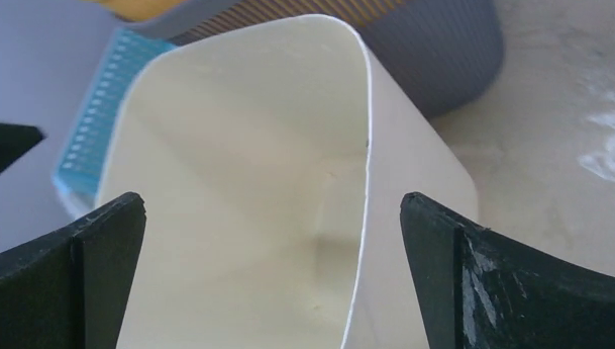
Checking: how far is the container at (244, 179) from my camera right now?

0.419 m

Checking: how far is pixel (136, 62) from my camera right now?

0.662 m

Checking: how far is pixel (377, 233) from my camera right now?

0.196 m

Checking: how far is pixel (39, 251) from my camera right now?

0.089 m

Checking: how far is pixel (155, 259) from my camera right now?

0.335 m

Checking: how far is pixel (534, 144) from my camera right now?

0.407 m

